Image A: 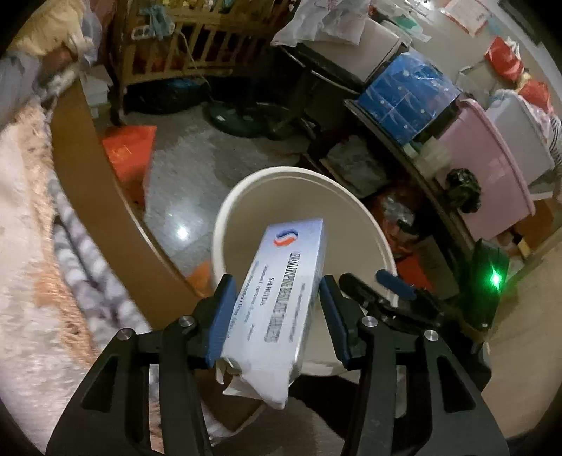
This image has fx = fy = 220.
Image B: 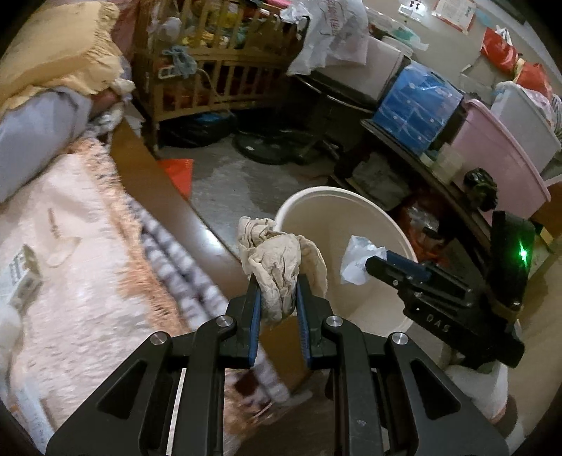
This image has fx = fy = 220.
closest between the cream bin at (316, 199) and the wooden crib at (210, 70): The cream bin.
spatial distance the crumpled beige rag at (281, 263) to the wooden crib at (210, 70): 103.2 centimetres.
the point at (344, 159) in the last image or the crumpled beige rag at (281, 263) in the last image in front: The crumpled beige rag at (281, 263) in the last image.
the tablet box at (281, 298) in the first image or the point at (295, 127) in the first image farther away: The point at (295, 127) in the first image.
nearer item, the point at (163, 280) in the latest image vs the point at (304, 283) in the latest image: The point at (304, 283) in the latest image.
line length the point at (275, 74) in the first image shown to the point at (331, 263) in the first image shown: 127.8 centimetres.
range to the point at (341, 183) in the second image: 104.7 centimetres.
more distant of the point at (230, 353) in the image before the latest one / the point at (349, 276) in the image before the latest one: The point at (349, 276) in the image before the latest one.
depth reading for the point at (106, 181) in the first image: 16.7 centimetres.
